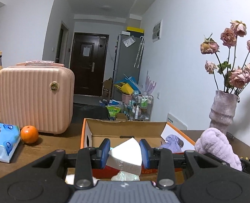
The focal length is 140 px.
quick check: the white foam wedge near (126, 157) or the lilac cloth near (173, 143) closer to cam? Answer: The white foam wedge.
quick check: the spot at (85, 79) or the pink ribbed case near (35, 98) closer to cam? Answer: The pink ribbed case near (35, 98).
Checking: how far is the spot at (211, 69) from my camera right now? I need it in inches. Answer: Roughly 22.6 inches.
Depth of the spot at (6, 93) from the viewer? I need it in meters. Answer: Roughly 0.375 meters.
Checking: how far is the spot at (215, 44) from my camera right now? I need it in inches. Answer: Roughly 14.5 inches.
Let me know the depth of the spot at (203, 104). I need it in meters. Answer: Roughly 1.034 meters.
